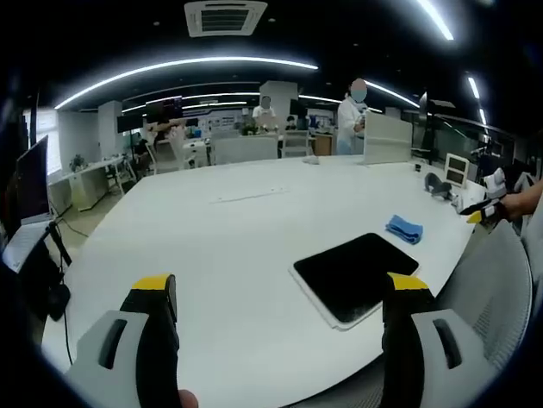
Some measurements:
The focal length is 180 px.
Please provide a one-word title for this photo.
Office

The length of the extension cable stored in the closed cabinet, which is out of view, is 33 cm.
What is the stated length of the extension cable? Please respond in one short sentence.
The stated length of the extension cable is 33 cm.

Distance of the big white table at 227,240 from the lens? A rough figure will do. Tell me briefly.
The big white table at 227,240 sits about 0.4 m away.

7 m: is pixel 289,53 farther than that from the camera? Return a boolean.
False

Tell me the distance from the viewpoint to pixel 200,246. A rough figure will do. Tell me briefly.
Around 0.4 m.

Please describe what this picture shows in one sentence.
The picture shows a white table in an office, with a dark-screened tablet-like device and a folded blue cloth on it, viewed between two yellow-tipped gripper jaws, with people in the background.

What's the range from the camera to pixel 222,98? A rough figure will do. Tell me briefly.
Close to 5.5 m.

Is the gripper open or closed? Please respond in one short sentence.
The gripper is open.

